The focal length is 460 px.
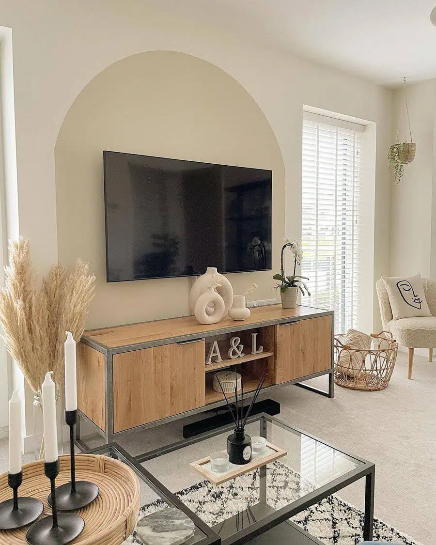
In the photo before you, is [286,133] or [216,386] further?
[286,133]

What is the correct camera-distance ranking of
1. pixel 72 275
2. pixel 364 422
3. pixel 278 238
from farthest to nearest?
pixel 278 238 > pixel 364 422 > pixel 72 275

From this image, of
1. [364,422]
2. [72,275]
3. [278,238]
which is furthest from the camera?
[278,238]

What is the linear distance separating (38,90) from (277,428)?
2.14m

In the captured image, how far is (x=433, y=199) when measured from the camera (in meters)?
4.45

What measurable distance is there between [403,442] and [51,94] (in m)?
2.82

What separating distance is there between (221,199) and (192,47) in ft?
3.38

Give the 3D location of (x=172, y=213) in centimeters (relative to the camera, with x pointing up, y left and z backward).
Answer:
(37, 29, -293)

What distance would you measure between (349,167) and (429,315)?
5.26ft

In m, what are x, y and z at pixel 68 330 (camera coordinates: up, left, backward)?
(-0.30, 0.78, -2.41)

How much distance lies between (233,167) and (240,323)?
112 cm

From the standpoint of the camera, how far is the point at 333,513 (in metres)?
1.96

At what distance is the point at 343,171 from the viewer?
4.49 meters

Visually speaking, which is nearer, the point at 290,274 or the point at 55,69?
the point at 55,69

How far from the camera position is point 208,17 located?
3018mm

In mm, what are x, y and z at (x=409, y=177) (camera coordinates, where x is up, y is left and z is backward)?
(954, -1925, -4617)

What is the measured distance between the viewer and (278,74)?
3615 millimetres

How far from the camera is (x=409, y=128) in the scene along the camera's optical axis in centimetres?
462

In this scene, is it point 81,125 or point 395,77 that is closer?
point 81,125

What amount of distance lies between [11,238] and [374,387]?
2781mm

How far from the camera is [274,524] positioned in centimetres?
141

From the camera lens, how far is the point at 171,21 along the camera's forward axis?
117 inches

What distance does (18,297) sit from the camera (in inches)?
90.9
